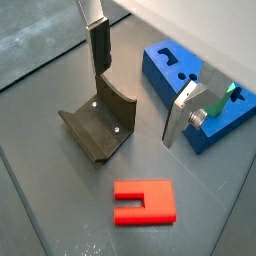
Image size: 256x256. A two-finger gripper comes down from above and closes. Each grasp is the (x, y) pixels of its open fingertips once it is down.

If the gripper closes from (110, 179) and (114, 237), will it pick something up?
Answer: No

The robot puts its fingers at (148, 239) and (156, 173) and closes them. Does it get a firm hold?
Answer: Yes

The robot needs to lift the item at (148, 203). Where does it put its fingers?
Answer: [[141, 177], [145, 234]]

